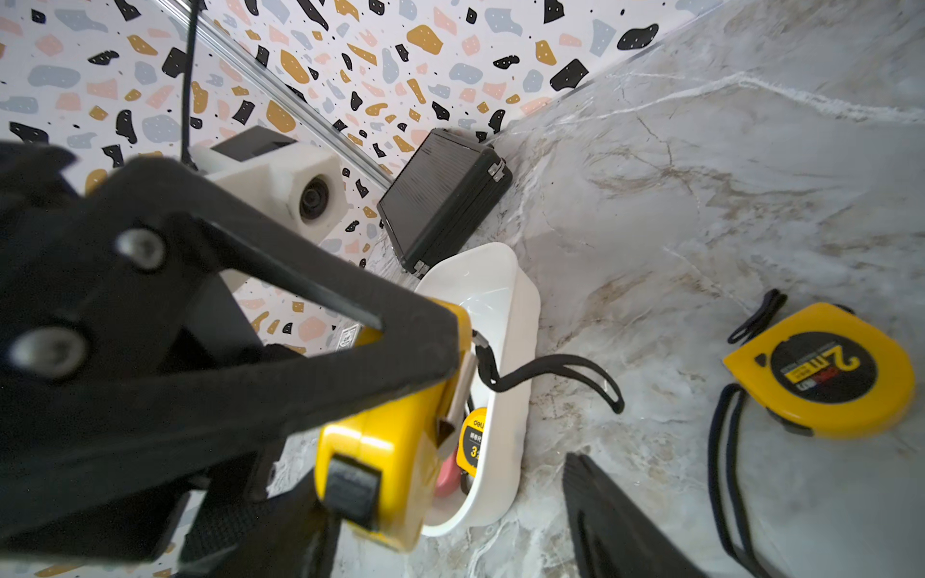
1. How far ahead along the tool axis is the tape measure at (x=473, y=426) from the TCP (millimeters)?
roughly 145 millimeters
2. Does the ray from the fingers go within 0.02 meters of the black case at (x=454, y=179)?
yep
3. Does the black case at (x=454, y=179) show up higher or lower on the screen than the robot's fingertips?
higher
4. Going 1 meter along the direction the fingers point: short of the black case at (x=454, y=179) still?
nope
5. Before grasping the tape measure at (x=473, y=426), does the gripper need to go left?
nope
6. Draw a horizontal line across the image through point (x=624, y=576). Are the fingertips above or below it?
above
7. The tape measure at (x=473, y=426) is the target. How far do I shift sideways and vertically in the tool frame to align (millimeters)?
14 millimeters to the right; 145 millimeters down
